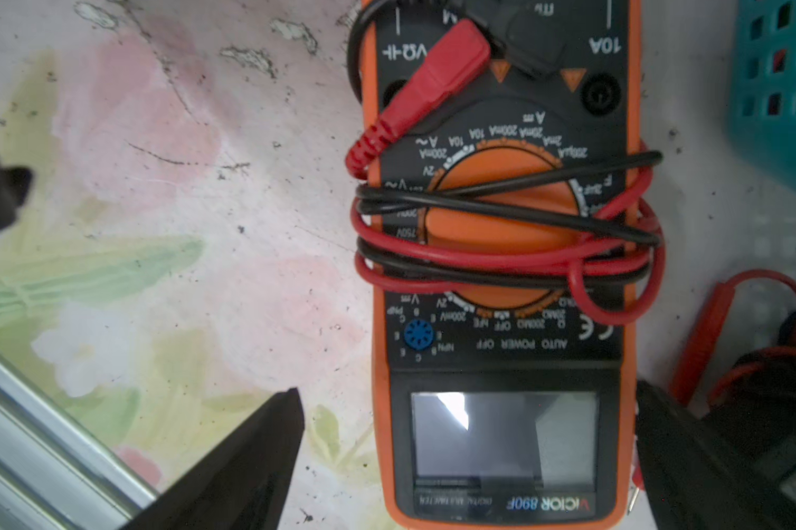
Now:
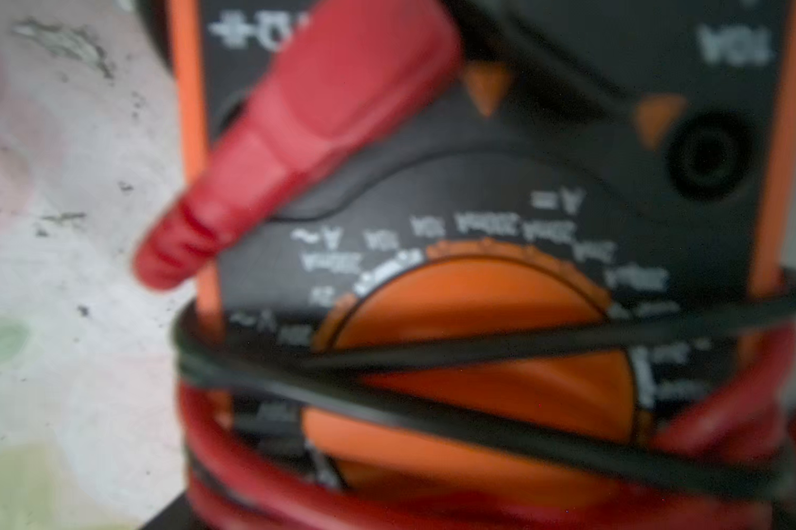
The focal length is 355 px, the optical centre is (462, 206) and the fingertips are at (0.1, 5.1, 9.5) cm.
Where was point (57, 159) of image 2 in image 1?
[237, 129]
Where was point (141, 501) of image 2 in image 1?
[264, 373]
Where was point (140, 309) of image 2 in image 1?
[278, 227]
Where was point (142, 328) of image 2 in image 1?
[277, 240]
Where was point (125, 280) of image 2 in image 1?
[270, 207]
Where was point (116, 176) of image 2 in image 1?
[272, 138]
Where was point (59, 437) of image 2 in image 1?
[214, 324]
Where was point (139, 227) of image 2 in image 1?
[282, 170]
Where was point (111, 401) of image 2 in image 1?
[251, 295]
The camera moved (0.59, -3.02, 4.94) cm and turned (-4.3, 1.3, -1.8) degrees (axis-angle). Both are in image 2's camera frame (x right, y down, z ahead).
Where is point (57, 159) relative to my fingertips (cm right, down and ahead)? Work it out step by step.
Match in image 1: (237, 129)
Lens distortion: small
Without the rotation = (237, 129) rotated by (4.3, -1.3, 1.8) degrees = (224, 92)
Parallax in x = 224 - 57 = 167 px
Pixels from centre = 224 - 462 = -238 px
Depth = (focal length * move right - pixels from centre * move ahead) / parallax = (355 * 0.59 - (-238) * 4.94) / 167 = (209.45 - (-1175.72)) / 167 = 1385.17 / 167 = 8.3 cm
Right of the camera = (x - centre x) * depth / focal length = (57 - 462) * 8.3 / 355 = -9.5 cm
Down from the camera = (y - centre y) * depth / focal length = (159 - 206) * 8.3 / 355 = -1.1 cm
From the fingertips = (right, down, depth) - fingertips = (-9.5, -1.1, 8.3) - (0.1, 5.1, 9.5) = (-9.6, -6.2, -1.2) cm
Between the fingers? no
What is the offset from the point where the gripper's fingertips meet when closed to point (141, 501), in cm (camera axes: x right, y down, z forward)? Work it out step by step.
Match in image 1: (264, 373)
Lens distortion: small
Without the rotation = (264, 373) rotated by (4.3, -1.3, 1.8) degrees = (255, 337)
Parallax in y = 337 - 501 = -164 px
Pixels from centre = 337 - 206 = 131 px
Depth = (focal length * move down - pixels from centre * move ahead) / parallax = (355 * (-3.02) - 131 * 4.94) / (-164) = (-1072.1 - 647.14) / (-164) = -1719.24 / (-164) = 10.5 cm
Right of the camera ≈ -9.5 cm
Down from the camera ≈ 8.2 cm
From the fingertips = (right, down, depth) - fingertips = (-9.5, 8.2, 10.5) - (0.1, 5.1, 9.5) = (-9.6, 3.1, 1.0) cm
Between the fingers? no
